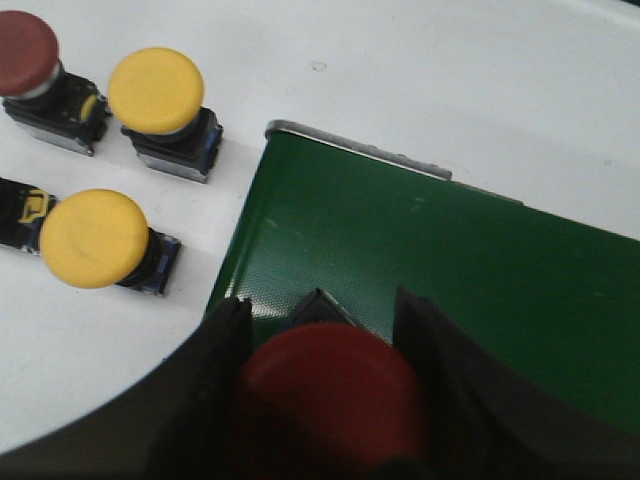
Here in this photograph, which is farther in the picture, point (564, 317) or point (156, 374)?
point (564, 317)

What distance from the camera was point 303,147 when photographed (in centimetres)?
20.4

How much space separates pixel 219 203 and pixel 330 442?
0.189 m

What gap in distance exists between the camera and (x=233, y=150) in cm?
27.5

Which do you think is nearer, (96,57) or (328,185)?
(328,185)

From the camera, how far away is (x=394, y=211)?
0.660 ft

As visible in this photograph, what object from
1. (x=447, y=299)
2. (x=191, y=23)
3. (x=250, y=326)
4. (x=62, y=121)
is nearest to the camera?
(x=250, y=326)

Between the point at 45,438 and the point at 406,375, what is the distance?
6.4cm

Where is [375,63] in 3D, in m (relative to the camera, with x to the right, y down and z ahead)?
(0.033, -0.093, 0.297)

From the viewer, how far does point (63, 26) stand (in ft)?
0.927

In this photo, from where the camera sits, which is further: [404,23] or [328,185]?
[404,23]

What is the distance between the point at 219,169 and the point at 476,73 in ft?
0.545

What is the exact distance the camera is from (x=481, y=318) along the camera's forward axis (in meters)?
0.194

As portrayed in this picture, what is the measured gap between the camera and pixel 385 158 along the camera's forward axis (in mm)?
206

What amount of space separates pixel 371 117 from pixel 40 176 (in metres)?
0.183

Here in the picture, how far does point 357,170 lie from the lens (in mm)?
204

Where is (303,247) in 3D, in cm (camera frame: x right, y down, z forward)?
(-0.7, 1.2, 19.5)

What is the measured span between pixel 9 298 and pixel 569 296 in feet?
0.848

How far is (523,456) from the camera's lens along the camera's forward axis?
64mm

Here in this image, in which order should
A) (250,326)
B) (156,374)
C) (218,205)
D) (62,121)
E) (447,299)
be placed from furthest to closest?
(218,205)
(62,121)
(447,299)
(250,326)
(156,374)

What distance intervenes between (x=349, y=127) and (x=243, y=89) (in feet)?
0.214

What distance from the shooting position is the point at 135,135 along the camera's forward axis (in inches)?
9.06

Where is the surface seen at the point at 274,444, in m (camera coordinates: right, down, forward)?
(-0.009, 0.044, 0.095)
